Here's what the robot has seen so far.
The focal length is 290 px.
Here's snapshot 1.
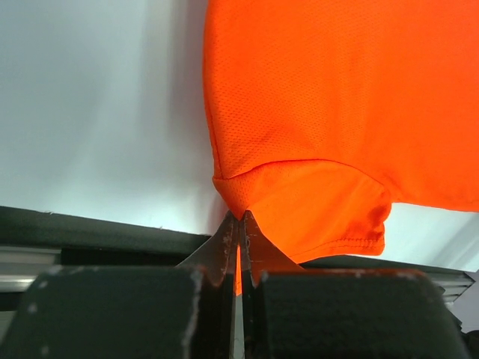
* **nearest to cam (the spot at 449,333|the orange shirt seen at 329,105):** The spot at 449,333.
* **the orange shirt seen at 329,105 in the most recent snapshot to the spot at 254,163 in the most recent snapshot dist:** 48 millimeters.
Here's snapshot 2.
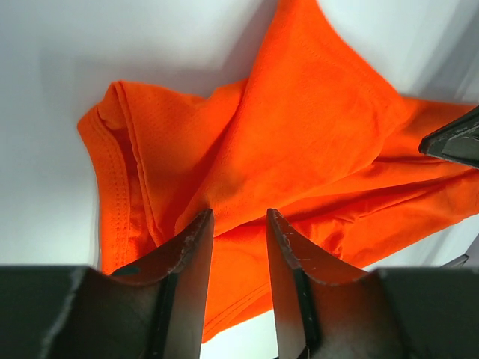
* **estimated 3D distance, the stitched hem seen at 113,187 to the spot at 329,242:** 194 millimeters.
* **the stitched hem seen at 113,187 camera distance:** 149 millimeters.
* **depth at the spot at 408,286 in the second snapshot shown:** 35 millimeters.
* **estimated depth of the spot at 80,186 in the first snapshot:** 131 millimeters.
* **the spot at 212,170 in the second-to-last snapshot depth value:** 160 millimeters.
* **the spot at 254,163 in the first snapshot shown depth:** 129 millimeters.
